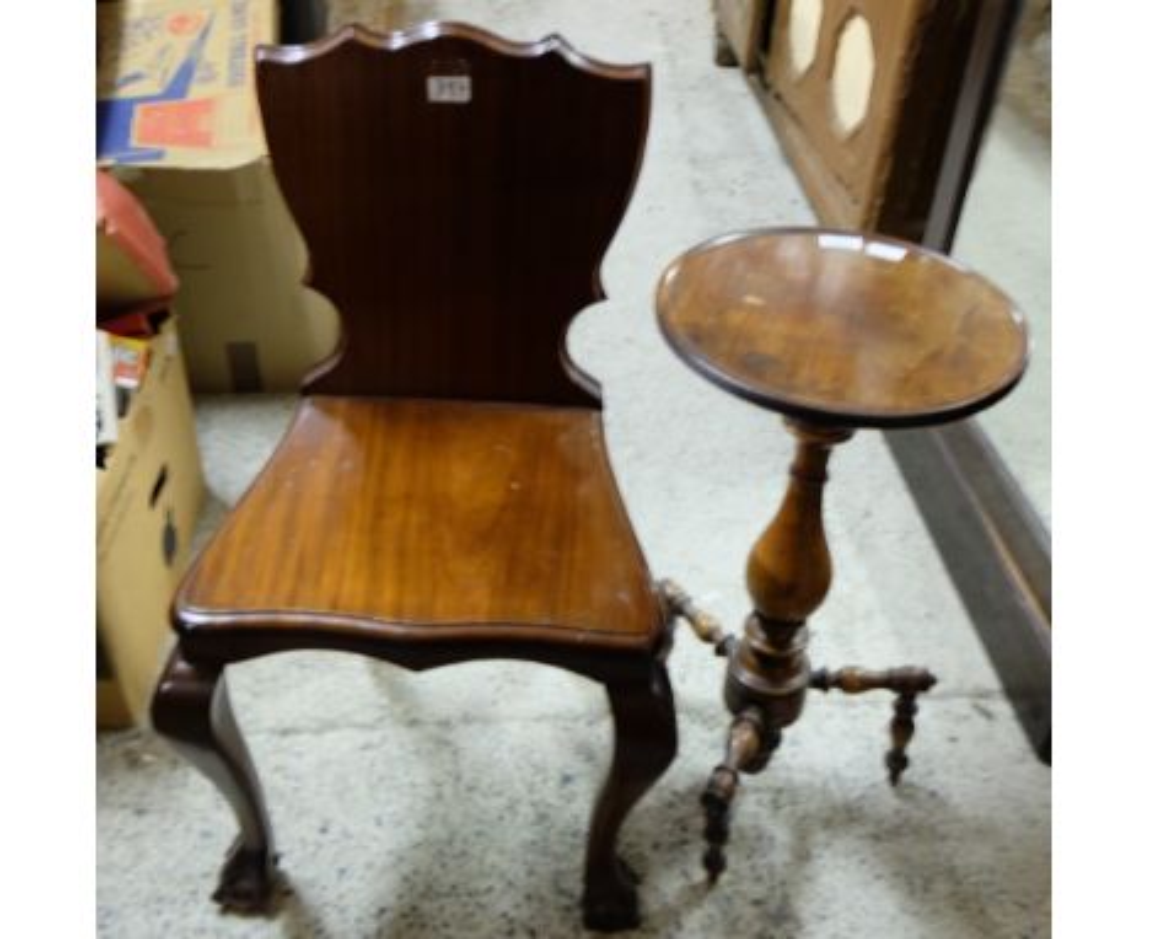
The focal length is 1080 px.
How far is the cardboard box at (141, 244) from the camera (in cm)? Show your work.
Edge pixels: (105, 170), (105, 318)
Real span ≈ 21.5 cm
Span in pixels = 318 - 170 = 148 px
Depth = focal length * real span / span in pixels = 1080 * 21.5 / 148 = 156.9 cm
